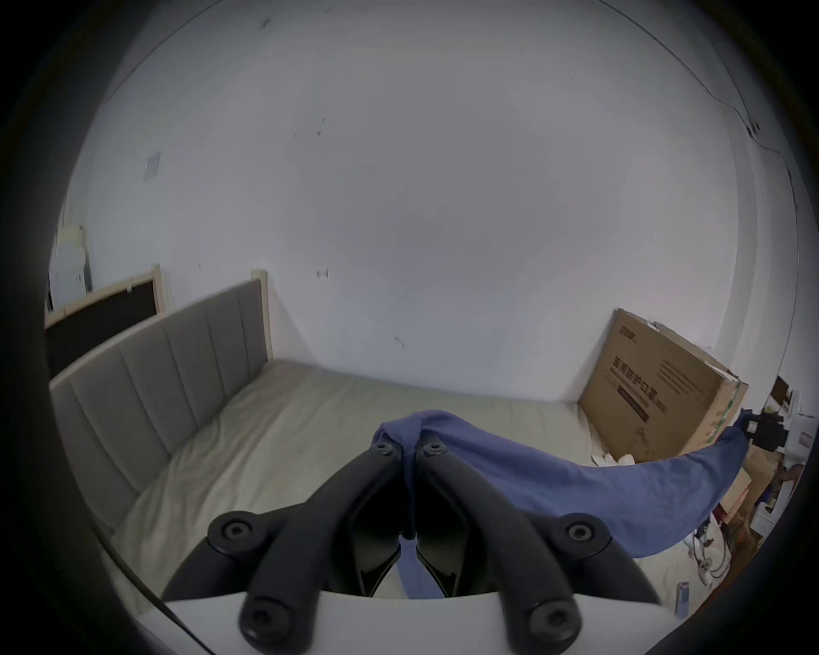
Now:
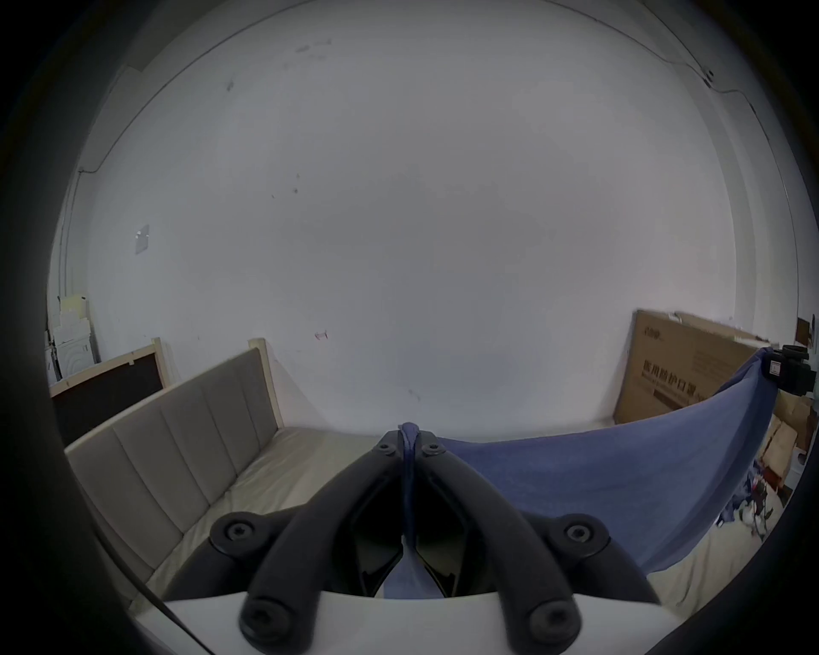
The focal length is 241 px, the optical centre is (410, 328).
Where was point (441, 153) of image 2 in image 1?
[465, 126]
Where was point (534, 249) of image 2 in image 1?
[533, 231]
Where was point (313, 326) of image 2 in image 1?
[315, 266]
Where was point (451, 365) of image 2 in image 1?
[437, 320]
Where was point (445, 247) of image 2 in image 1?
[451, 212]
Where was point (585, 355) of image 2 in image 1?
[561, 338]
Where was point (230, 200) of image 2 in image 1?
[251, 137]
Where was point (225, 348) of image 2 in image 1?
[226, 278]
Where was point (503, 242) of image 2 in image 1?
[506, 219]
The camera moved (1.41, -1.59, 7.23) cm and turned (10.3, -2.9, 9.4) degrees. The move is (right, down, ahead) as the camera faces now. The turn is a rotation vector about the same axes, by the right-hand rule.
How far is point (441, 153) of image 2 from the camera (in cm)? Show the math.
In image 1: (465, 126)
Lens distortion: too large to triangulate
Estimated depth ≈ 67.4 cm
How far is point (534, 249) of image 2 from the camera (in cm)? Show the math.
In image 1: (533, 231)
Lens distortion: too large to triangulate
Estimated depth ≈ 71.6 cm
